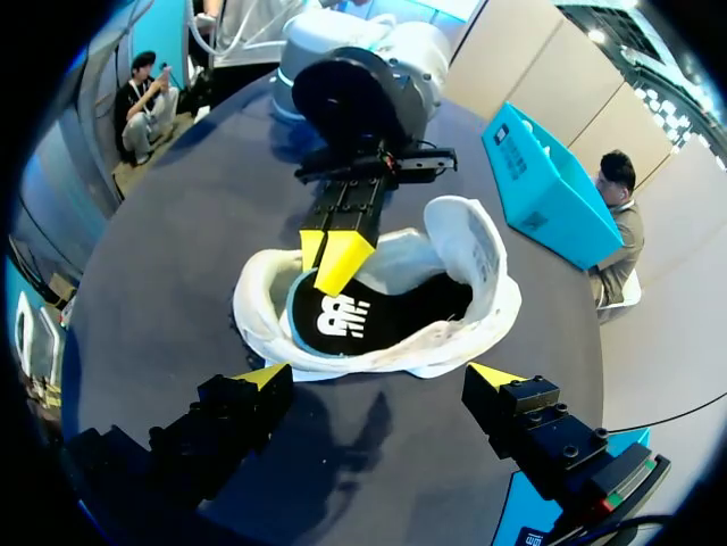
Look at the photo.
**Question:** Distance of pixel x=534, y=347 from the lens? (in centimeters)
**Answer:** 29.3

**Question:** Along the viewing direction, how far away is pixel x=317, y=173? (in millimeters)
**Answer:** 176

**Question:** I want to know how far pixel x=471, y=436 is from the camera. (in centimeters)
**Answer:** 21.4

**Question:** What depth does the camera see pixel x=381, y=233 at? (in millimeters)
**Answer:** 292

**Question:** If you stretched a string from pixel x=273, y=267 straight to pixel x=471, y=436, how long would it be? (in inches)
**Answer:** 10.3

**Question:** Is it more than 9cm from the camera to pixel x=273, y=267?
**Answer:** Yes.

